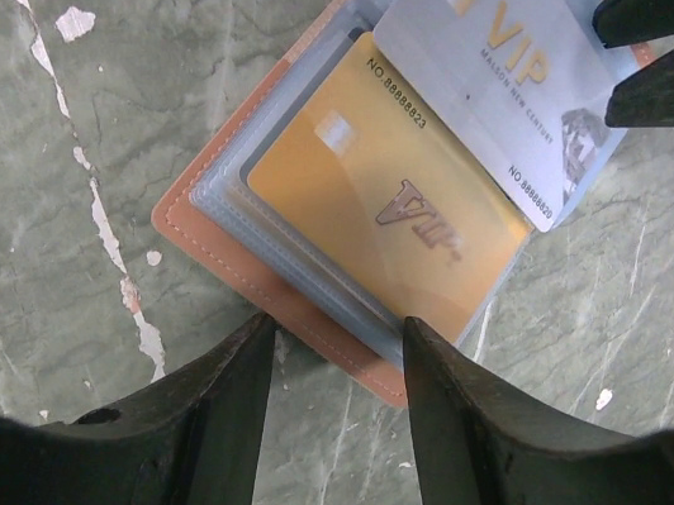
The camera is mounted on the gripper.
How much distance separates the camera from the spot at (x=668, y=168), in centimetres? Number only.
20.6

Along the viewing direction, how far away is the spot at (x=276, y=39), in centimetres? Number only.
13.8

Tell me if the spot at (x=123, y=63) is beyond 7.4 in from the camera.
No

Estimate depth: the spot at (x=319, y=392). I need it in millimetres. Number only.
166

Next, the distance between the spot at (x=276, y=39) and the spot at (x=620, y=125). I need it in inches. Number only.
3.9

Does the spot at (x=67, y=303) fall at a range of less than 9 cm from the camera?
No

